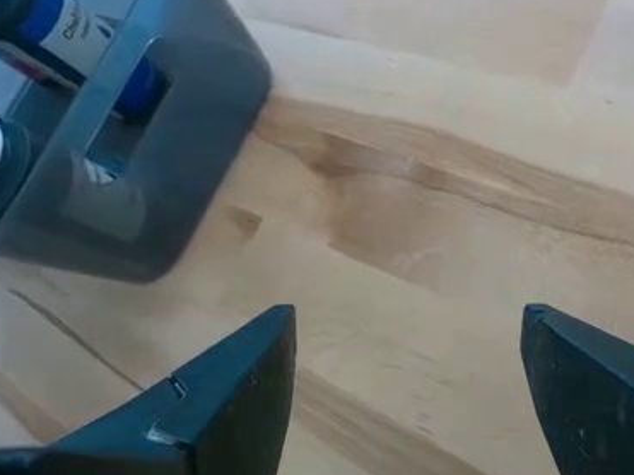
1. Find the distance between the spot at pixel (185, 77) and the camera. (Unit: centimetres)
22
2. Find the distance between the spot at pixel (598, 135) and the camera. (Unit: centimetres)
18
3. Find the distance between the spot at pixel (366, 82) and the camera. (Unit: centimetres)
24
4. Find the distance between the spot at pixel (64, 306) and the camera. (Unit: centimetres)
28
5. Find the distance between the spot at pixel (395, 132) and the camera. (Unit: centimetres)
22
6. Find the distance between the spot at pixel (306, 156) and the camera. (Unit: centimetres)
24
7. Tell me the distance between the camera and the spot at pixel (118, 322). (Unit: centimetres)
26
